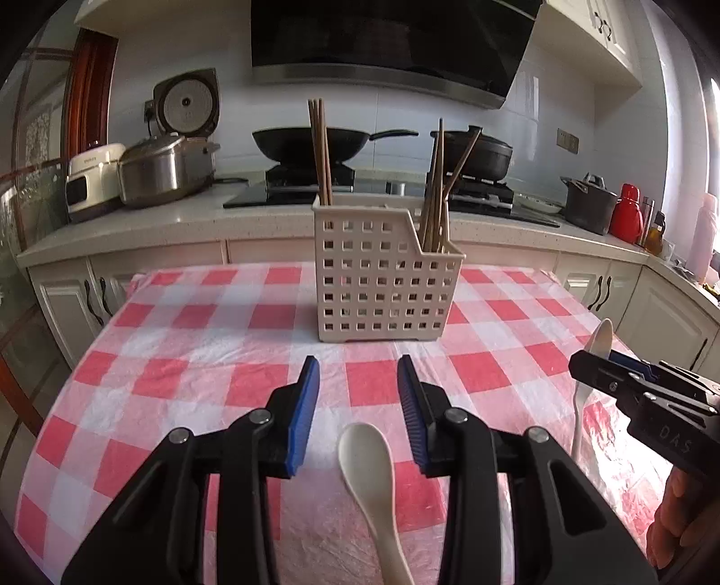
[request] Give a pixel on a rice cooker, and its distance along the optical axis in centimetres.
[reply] (x=162, y=167), 51.6 centimetres
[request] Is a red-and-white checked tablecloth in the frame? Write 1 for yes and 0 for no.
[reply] 1
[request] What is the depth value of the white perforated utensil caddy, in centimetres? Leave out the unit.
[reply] 26.9
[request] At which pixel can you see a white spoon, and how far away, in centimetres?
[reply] (x=367, y=468), 16.7 centimetres
